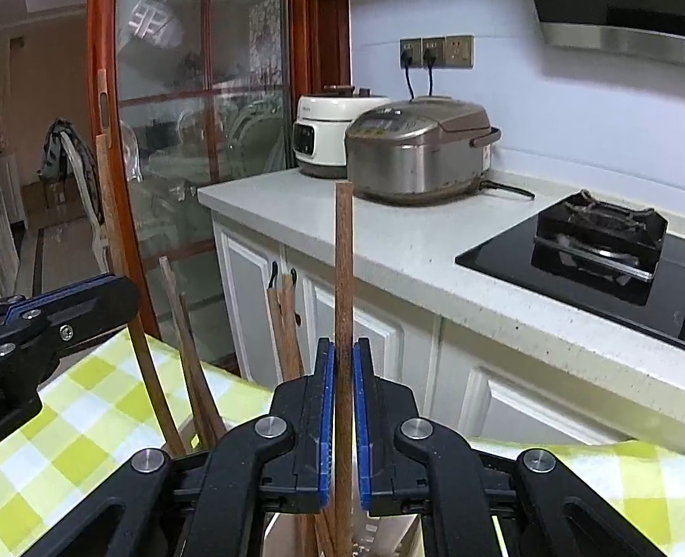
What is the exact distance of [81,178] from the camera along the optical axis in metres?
1.74

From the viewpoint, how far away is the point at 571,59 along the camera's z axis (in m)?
0.70

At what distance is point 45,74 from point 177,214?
14.428 ft

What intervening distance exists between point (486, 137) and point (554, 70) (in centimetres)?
26.9

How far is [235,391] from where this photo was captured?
1.472 feet

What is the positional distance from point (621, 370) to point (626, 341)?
44 millimetres

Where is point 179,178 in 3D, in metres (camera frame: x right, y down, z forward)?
(-0.513, -0.310, 1.133)

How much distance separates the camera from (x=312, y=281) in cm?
75.2

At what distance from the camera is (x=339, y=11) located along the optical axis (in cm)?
113.5

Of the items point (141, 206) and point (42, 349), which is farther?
point (141, 206)

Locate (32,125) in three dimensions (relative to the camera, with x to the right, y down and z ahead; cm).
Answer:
(-385.0, -182.0, 342.8)

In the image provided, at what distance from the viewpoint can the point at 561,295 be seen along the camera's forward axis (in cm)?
43.4

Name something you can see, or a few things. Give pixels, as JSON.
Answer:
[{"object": "glass sliding door", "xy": [176, 91]}]

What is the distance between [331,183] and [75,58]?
4.84 meters

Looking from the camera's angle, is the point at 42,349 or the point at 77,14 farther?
the point at 77,14

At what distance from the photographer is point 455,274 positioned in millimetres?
506

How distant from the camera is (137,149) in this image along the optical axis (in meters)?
1.00

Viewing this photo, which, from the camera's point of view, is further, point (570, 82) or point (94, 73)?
point (94, 73)
